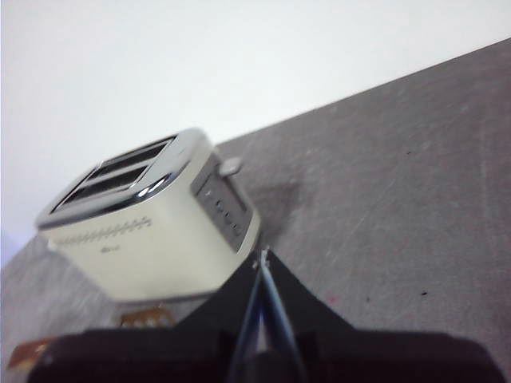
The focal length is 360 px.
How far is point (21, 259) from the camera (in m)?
0.92
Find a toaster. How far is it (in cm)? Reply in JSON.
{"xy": [156, 223], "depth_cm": 38.8}
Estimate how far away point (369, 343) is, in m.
0.06
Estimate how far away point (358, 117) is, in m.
0.67
